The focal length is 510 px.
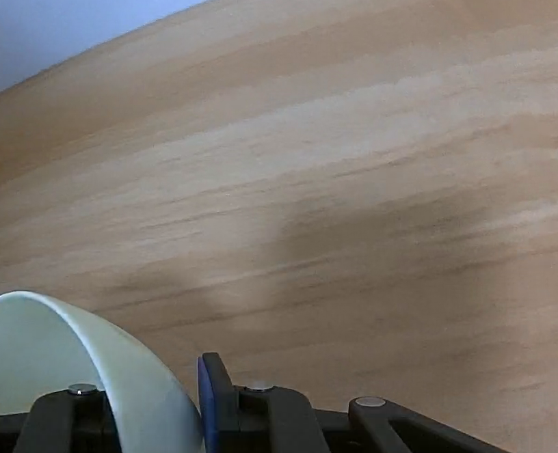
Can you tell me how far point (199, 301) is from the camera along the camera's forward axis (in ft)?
0.723

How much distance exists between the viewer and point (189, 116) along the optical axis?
0.284 meters

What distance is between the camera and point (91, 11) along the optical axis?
34.0 cm

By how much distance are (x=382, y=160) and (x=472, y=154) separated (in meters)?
0.042

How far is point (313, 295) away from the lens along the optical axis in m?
0.205

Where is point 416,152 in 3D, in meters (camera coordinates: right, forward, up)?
(0.062, 0.224, 0.033)

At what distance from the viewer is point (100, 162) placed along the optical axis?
291 mm

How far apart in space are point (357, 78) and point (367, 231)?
90mm

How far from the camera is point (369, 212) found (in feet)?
0.708

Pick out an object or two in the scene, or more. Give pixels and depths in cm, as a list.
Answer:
- pale green bowl (41, 359): 15.2 cm

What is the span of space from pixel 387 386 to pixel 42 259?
0.199 meters

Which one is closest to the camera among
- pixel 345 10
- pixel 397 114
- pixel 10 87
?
pixel 397 114

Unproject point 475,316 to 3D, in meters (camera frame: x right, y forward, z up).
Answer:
(0.075, 0.180, -0.032)

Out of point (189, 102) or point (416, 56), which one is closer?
point (416, 56)

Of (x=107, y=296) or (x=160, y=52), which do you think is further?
(x=160, y=52)

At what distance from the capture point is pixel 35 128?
33.9 cm

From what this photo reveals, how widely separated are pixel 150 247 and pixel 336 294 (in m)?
0.097

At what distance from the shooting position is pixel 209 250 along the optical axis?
0.766 ft
